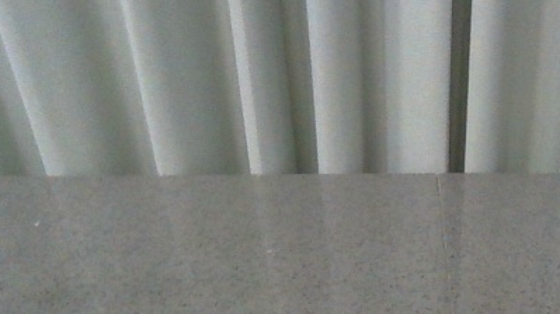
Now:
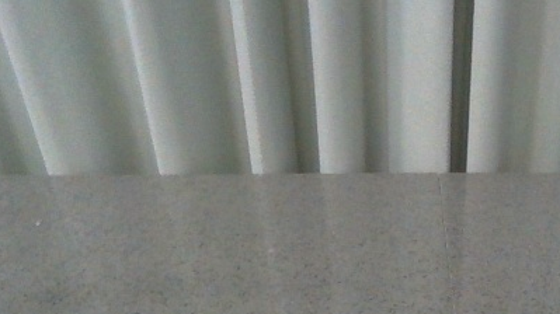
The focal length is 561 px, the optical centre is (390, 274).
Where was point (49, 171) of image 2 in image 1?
[48, 172]
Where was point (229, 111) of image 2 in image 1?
[228, 112]
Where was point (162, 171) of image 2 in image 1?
[160, 172]
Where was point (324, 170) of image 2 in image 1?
[323, 170]
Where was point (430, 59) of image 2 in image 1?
[428, 59]
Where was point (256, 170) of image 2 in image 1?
[254, 170]
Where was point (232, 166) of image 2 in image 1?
[230, 166]
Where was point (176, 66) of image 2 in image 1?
[174, 67]
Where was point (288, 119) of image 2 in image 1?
[286, 120]
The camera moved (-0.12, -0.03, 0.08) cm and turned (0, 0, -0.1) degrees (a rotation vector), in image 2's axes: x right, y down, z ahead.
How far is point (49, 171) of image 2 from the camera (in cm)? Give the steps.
Match in image 1: (48, 172)
Lens distortion: small
Without the rotation = (48, 172) rotated by (0, 0, 0.1) degrees = (48, 171)
Disparity in x = 48 − 49 = -1 px, too small to triangulate
Estimated depth ≈ 67.9 cm
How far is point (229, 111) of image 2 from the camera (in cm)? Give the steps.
Match in image 1: (228, 112)
Lens distortion: small
Without the rotation = (228, 112) rotated by (0, 0, 0.1) degrees = (228, 112)
Disparity in x = 228 − 229 = -1 px, too small to triangulate
Estimated depth ≈ 69.2 cm
